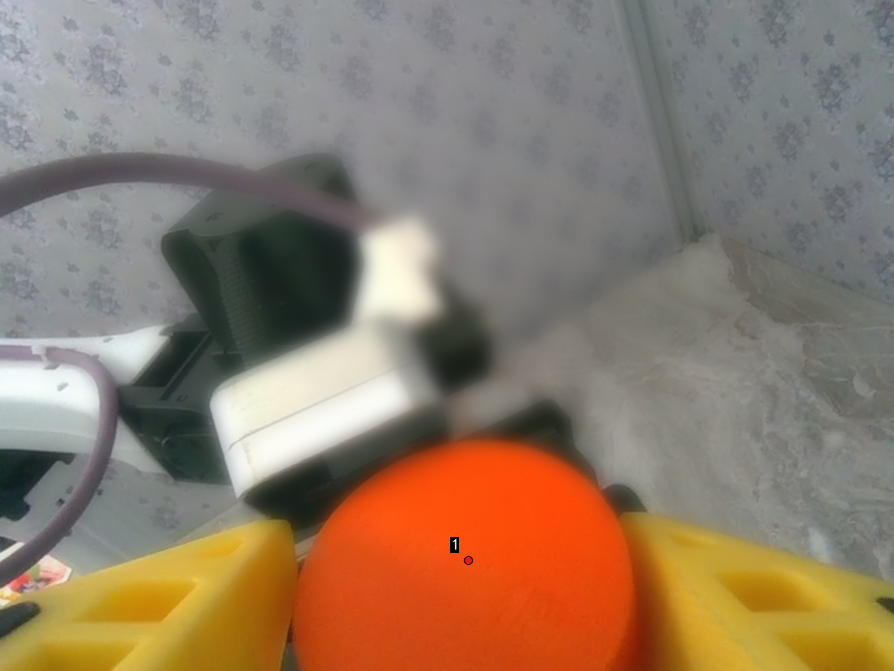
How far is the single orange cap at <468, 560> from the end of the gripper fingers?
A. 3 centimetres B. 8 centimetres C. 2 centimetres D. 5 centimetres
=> C. 2 centimetres
